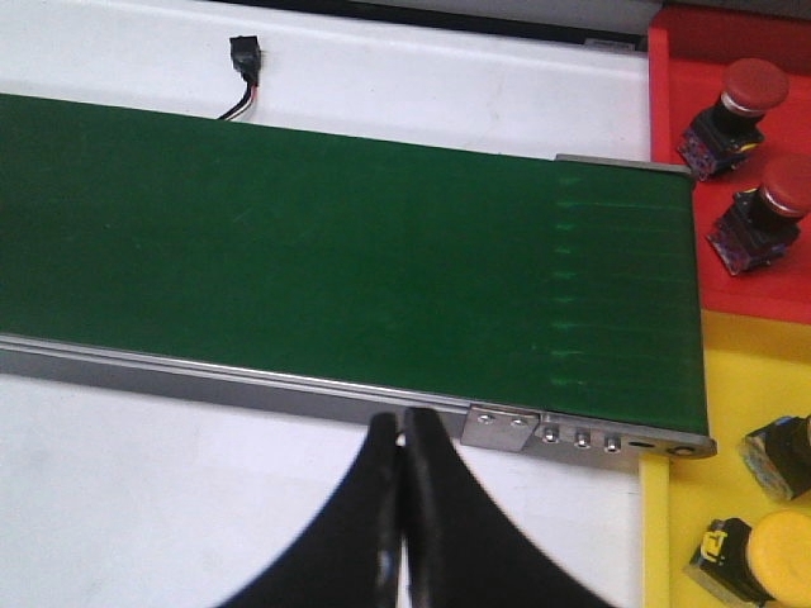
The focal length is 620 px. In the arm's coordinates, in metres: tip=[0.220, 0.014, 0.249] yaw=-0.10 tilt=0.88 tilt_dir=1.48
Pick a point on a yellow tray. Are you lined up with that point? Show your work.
Yellow tray: at (735, 381)
Where the gripper would land if lowered vertically: (424, 564)
Offset right in the image ≈ 0.184 m
Offset up in the image ≈ 0.102 m
Image right, in the arm's axes = (cos(yaw), sin(yaw)) = (cos(-0.10), sin(-0.10)) = (0.995, -0.100)
Image up, in the arm's axes = (-sin(yaw), cos(yaw)) = (0.100, 0.995)
Move = offset right × image right + offset up × image up = 0.184 × (0.995, -0.100) + 0.102 × (0.100, 0.995) = (0.193, 0.083) m
New position = tip + move = (0.220, 0.014) + (0.193, 0.083) = (0.413, 0.097) m
Distance to move = √(0.193² + 0.083²) = 0.210 m
Lined up (within 0.02 m)? 0.210 ≥ 0.02, so no
